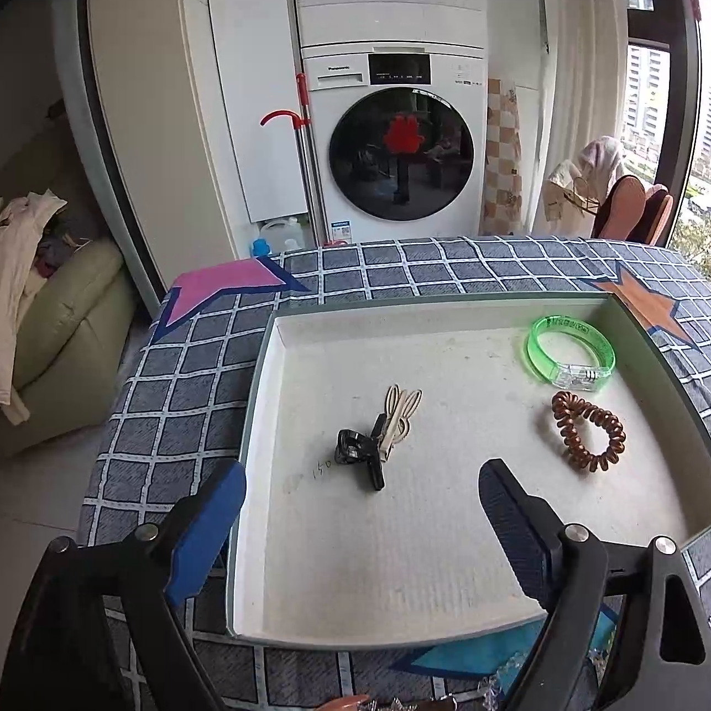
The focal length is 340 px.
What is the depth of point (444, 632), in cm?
12.4
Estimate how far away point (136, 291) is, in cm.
97.3
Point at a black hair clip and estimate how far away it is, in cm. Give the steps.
Pixel: (356, 447)
Edges: (336, 449), (379, 451)
Size in pixels = √((379 − 336)² + (451 − 449)²) = 43 px
Physical size ≈ 2.4 cm
Distance from the camera = focal length × physical size ÷ size in pixels = 340 × 2.4 ÷ 43 = 19.0 cm
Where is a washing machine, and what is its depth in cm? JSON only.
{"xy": [399, 118], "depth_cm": 86.6}
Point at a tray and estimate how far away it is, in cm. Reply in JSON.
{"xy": [334, 562], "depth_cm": 15.5}
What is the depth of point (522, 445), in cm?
18.9
